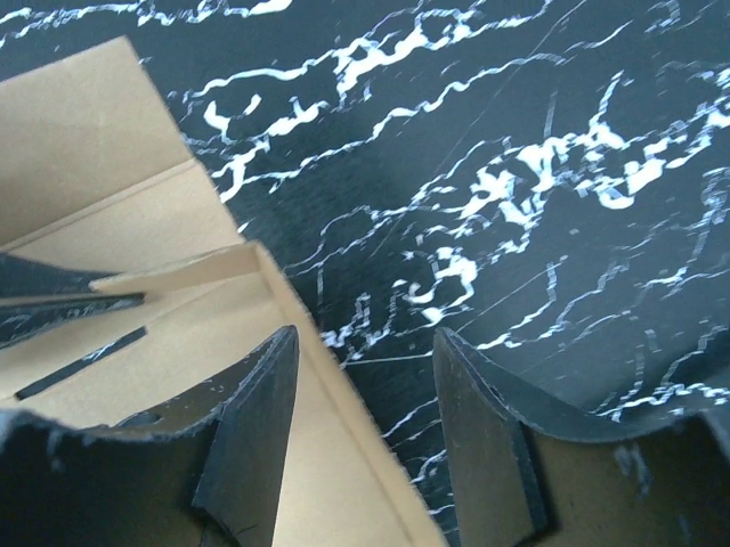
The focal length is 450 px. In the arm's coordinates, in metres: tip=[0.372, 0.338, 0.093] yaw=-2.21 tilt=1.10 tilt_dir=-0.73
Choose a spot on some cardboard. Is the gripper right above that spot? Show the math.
Cardboard: at (105, 193)
Going straight down, the gripper lands at: (338, 350)
Offset right in the picture ≈ -0.113 m
Offset up in the picture ≈ 0.073 m
Picture right, in the arm's axes = (cos(yaw), sin(yaw)) = (cos(-2.21), sin(-2.21)) = (-0.597, -0.803)
Picture up, in the arm's axes = (-sin(yaw), cos(yaw)) = (0.803, -0.597)
Move = offset right × picture right + offset up × picture up = -0.113 × (-0.597, -0.803) + 0.073 × (0.803, -0.597) = (0.126, 0.047) m
Goal = tip + move = (0.372, 0.338) + (0.126, 0.047) = (0.498, 0.385) m
Distance to move = √(0.126² + 0.047²) = 0.134 m
Lined up (within 0.02 m)? 0.134 ≥ 0.02, so no
